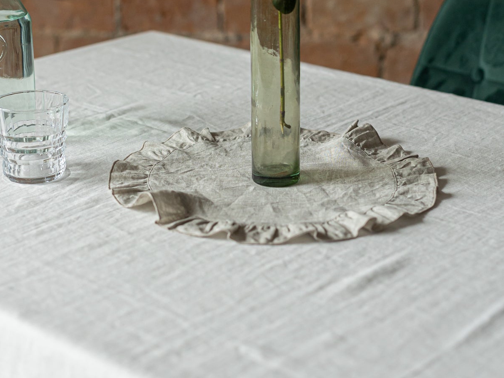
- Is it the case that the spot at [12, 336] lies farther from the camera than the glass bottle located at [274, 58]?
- Nope.
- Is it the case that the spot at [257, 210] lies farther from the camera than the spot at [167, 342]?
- Yep.
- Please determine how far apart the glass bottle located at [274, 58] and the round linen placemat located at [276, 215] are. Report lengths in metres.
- About 0.17m.
